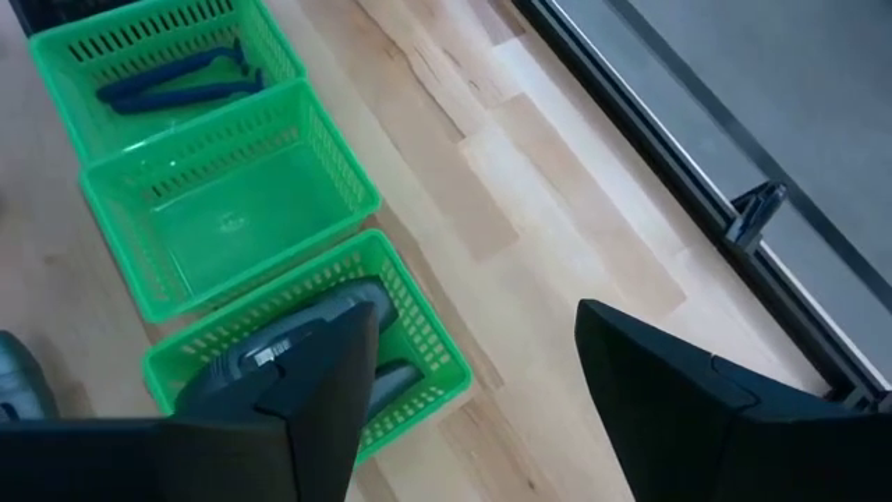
### In the photo, does the bare green bin at (222, 209) appear to the left of the hand?
(A) Yes (B) No
(A) Yes

### Along the gripper's pointing direction, how far is the fingertip plane from the bare green bin at (222, 209)?
(A) 43.4 centimeters (B) 22.3 centimeters
(B) 22.3 centimeters

